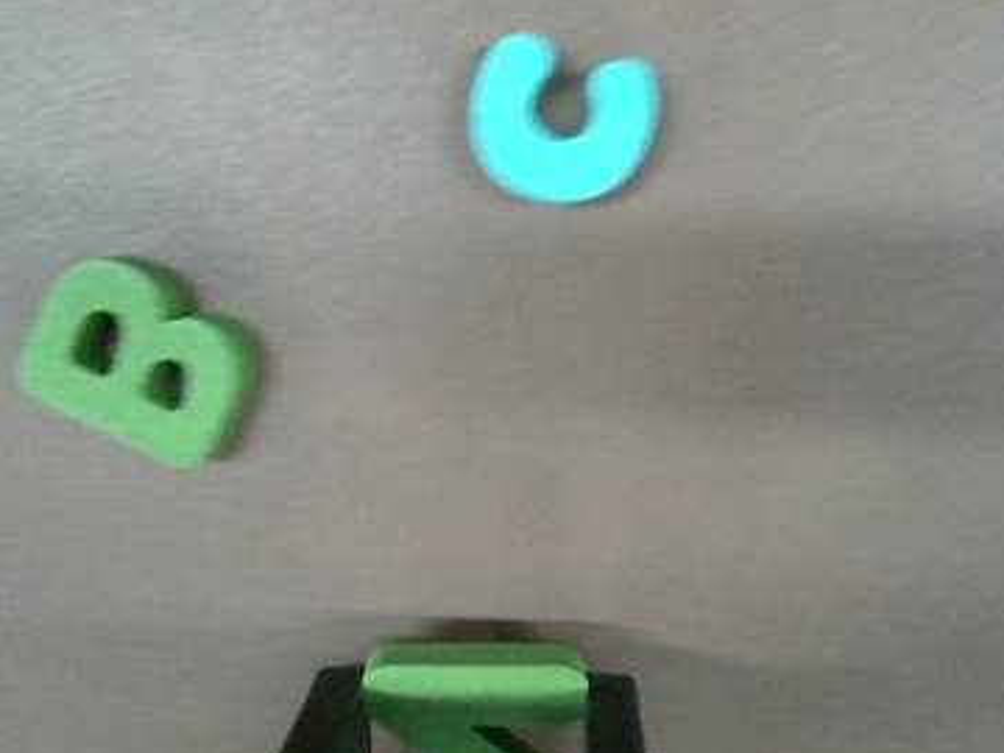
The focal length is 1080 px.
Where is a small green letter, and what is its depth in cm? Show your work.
Pixel: (151, 372)
Endpoints: (41, 305), (246, 407)
Apparent size = sqrt((246 - 41)^2 + (407 - 305)^2) = 229 px
True size ≈ 3.4 cm
Distance from the camera = focal length * true size / apparent size = 1080 * 3.4 / 229 = 16.0 cm
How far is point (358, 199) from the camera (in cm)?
16.0
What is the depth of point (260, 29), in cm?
15.7
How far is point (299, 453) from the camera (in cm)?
16.7
